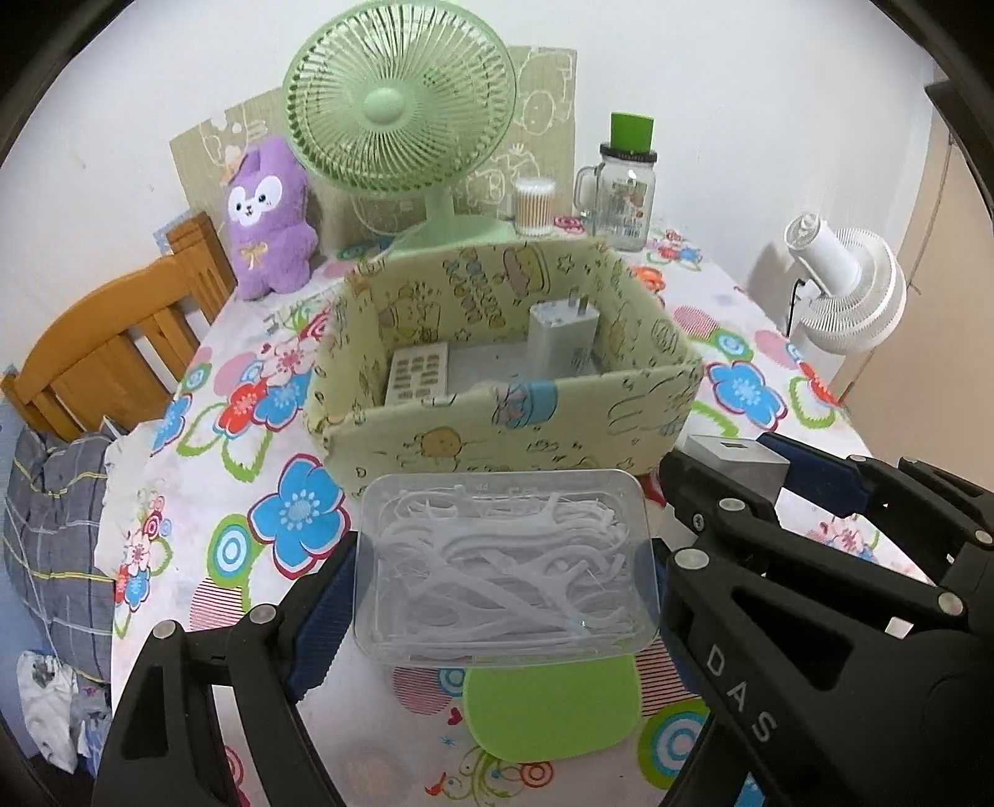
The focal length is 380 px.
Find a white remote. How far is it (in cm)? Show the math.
Location: (417, 373)
Opposite edges: (388, 379), (448, 367)
Apparent size = √((448 − 388)² + (379 − 367)²) = 61 px
Actual size ≈ 4.7 cm
Depth = focal length × actual size ÷ apparent size = 380 × 4.7 ÷ 61 = 29.3 cm
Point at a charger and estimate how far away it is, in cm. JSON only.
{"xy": [736, 463], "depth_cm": 11.2}
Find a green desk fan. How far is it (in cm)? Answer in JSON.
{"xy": [400, 118], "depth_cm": 23.1}
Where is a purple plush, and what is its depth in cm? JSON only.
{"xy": [269, 218], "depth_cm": 36.4}
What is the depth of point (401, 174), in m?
0.287
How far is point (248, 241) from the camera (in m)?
0.370
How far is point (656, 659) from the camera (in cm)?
17.5
